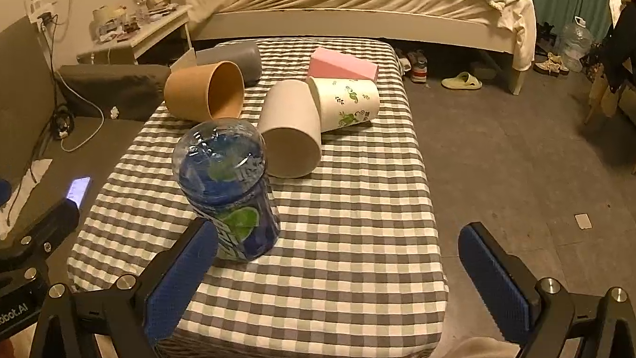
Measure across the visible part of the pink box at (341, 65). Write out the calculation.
True span ≈ 9.7 cm
Edge pixels: (310, 60), (377, 72)
Apparent span = √((377 - 310)² + (72 - 60)²) = 68 px
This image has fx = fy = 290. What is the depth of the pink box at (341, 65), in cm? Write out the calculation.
Distance = focal length × true span / apparent span = 290 × 9.7 / 68 = 41.4 cm
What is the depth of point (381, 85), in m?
0.455
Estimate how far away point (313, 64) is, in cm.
40.3
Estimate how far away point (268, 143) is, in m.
0.274
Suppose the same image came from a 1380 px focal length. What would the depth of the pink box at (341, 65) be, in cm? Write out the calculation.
Distance = focal length × true span / apparent span = 1380 × 9.7 / 68 = 196.9 cm
